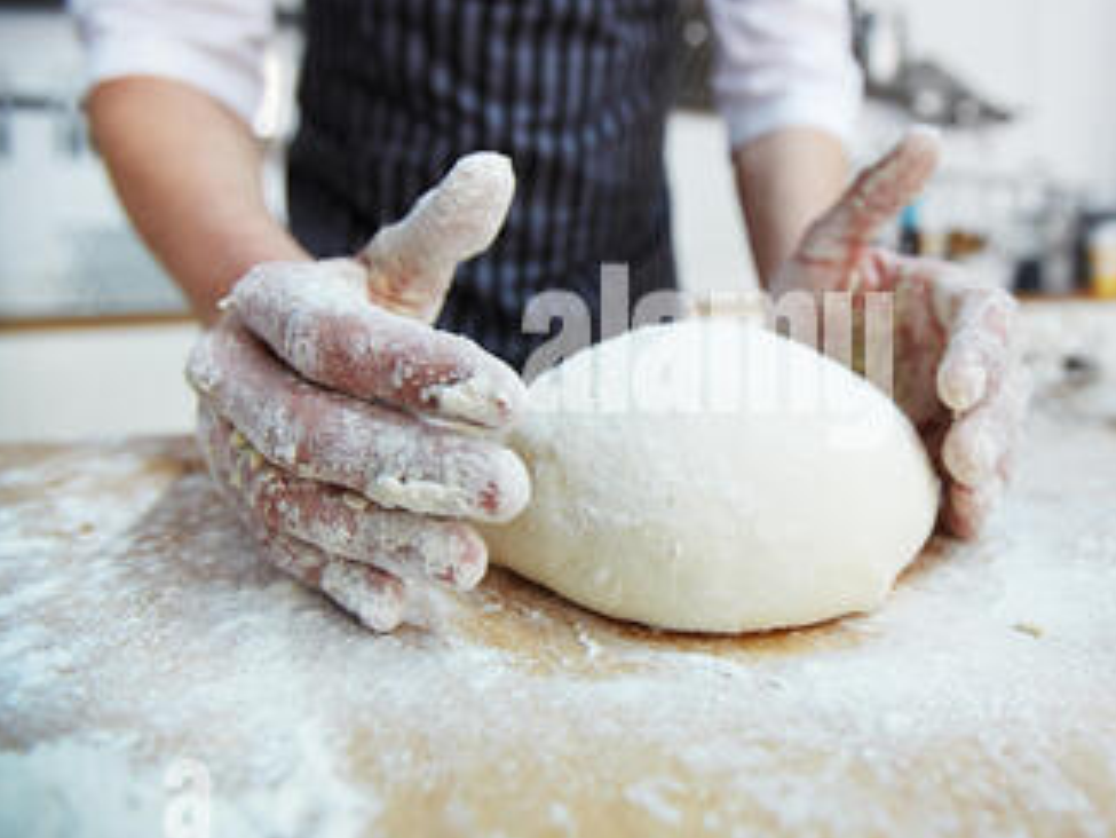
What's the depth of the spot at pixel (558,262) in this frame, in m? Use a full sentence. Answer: The estimated depth of the spot at pixel (558,262) from the camera is 0.696 meters.
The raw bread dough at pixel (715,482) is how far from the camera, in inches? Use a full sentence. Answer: In camera coordinates, the raw bread dough at pixel (715,482) has a depth of 16.0 inches.
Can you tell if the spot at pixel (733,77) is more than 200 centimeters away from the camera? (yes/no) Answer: no
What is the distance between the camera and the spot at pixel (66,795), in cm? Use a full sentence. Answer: The camera sees the spot at pixel (66,795) at a depth of 29.9 centimeters.
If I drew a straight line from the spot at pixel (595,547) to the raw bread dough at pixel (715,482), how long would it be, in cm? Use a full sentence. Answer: The distance of the spot at pixel (595,547) from the raw bread dough at pixel (715,482) is about 5.5 centimeters.
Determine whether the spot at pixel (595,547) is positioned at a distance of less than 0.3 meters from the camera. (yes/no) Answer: no
